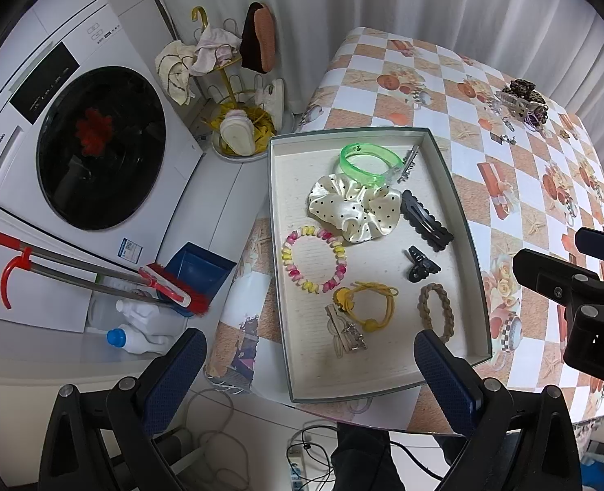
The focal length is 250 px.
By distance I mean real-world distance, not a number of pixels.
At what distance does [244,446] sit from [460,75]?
1.25 meters

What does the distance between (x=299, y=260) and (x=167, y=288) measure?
57.4cm

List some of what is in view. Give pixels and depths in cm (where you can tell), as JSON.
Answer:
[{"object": "black snap clip", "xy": [426, 225], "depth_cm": 25.9}, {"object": "yellow hair tie", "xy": [372, 306]}, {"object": "cream dotted scrunchie", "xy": [354, 208], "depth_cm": 23.7}, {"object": "braided brown hair tie", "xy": [435, 311]}, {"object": "green bangle", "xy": [370, 164]}, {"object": "small silver clip", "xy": [348, 335], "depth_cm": 23.6}]

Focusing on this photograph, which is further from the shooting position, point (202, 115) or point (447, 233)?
point (202, 115)

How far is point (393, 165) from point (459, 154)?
0.411 feet

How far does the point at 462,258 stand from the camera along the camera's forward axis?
0.24 metres

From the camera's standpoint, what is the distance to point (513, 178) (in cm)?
28.0

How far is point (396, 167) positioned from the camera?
10.20 inches

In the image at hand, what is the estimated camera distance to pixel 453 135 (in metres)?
0.31

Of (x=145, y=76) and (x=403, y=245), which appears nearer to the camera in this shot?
(x=403, y=245)

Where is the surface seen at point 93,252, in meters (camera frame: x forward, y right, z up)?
(0.567, -0.630, -0.010)

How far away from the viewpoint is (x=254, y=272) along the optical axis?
0.27 meters

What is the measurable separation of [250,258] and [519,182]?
41.8 cm

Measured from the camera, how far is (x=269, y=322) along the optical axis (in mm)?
252

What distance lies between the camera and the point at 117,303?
2.041ft

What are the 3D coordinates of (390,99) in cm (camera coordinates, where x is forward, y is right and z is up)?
(34.1, 14.2, 24.0)

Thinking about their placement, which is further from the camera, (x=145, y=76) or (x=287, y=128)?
(x=287, y=128)

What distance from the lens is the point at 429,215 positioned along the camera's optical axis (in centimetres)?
26.5
